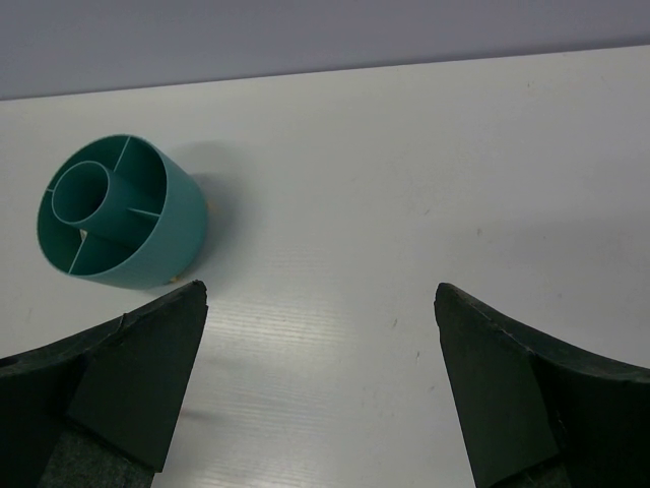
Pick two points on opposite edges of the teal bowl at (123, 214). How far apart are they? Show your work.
Actual span: about 14.9 cm
Edges: (106, 284), (142, 139)
Apparent span = sqrt((142 - 106)^2 + (284 - 139)^2) = 149 px
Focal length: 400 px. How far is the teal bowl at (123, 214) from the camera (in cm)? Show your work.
Depth = focal length * actual span / apparent span = 400 * 14.9 / 149 = 40.0 cm
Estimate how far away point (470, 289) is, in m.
0.371
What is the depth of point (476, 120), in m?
0.420
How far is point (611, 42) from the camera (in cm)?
40.8
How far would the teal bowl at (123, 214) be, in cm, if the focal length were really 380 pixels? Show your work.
Depth = focal length * actual span / apparent span = 380 * 14.9 / 149 = 38.0 cm
